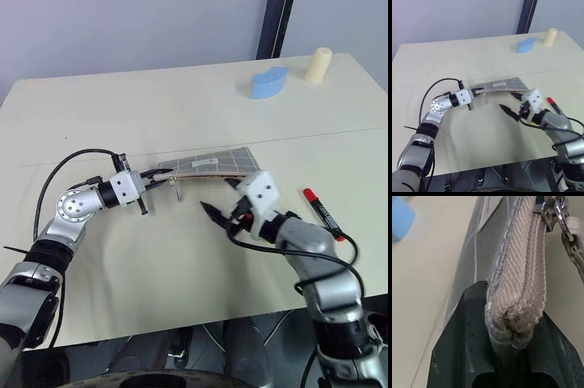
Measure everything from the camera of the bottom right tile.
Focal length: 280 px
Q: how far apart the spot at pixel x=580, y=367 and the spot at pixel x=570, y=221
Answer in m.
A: I get 0.042 meters.
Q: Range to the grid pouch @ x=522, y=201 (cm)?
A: It's roughly 8.9 centimeters from the lens.
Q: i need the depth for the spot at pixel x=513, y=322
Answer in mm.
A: It's roughly 62 millimeters from the lens.
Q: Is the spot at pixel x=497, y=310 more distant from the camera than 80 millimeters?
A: no
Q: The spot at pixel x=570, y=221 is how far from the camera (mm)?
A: The camera is 84 millimeters from the spot at pixel x=570, y=221.
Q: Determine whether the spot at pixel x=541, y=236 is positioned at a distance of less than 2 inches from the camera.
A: no
